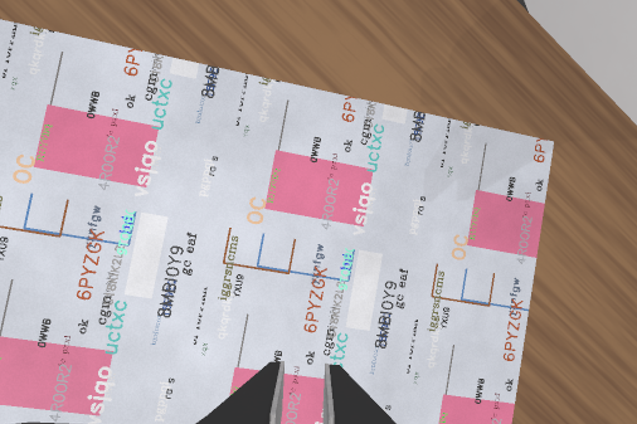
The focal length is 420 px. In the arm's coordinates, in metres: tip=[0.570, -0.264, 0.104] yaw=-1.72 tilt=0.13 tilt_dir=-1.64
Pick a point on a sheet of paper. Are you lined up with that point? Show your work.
Sheet of paper: at (209, 245)
Going straight down, the gripper lands at: (284, 307)
Gap right in the image ≈ -0.037 m
Gap up in the image ≈ 0.030 m
Image right, in the arm's axes = (cos(yaw), sin(yaw)) = (cos(-1.72), sin(-1.72)) = (-0.149, -0.989)
Image up, in the arm's axes = (-sin(yaw), cos(yaw)) = (0.989, -0.149)
Move = gap right × image right + gap up × image up = -0.037 × (-0.149, -0.989) + 0.030 × (0.989, -0.149) = (0.035, 0.032) m
New position = tip + move = (0.570, -0.264) + (0.035, 0.032) = (0.605, -0.232) m
Distance to move = √(0.035² + 0.032²) = 0.047 m
Lined up (within 0.02 m)? 0.047 ≥ 0.02, so no
